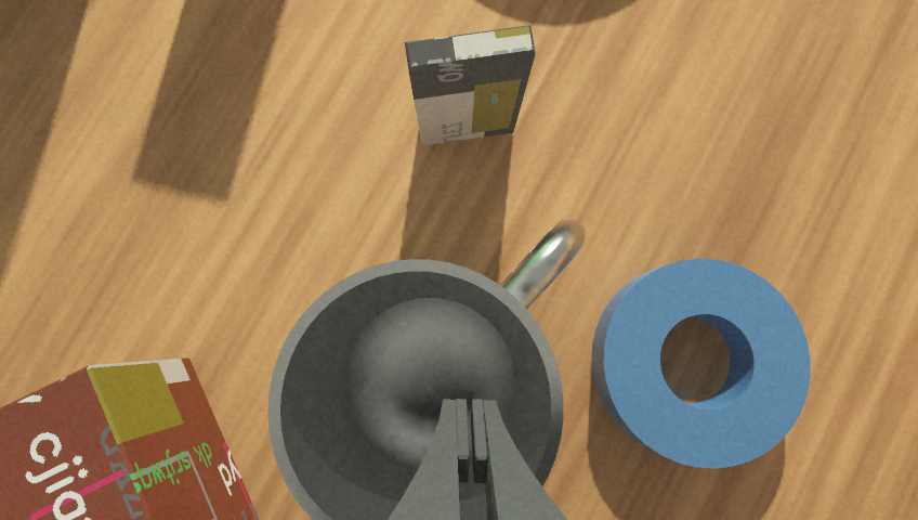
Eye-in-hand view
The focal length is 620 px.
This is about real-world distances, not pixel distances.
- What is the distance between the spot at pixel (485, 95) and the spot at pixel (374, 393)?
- 112 millimetres
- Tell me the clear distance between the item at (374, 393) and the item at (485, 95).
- 44 millimetres
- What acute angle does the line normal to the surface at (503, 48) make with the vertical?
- 1°
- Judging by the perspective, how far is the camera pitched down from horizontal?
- 83°
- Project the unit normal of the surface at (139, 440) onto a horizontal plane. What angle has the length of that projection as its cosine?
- 0°
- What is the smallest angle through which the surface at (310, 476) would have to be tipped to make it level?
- 89°
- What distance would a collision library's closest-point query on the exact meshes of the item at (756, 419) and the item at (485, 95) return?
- 72 millimetres
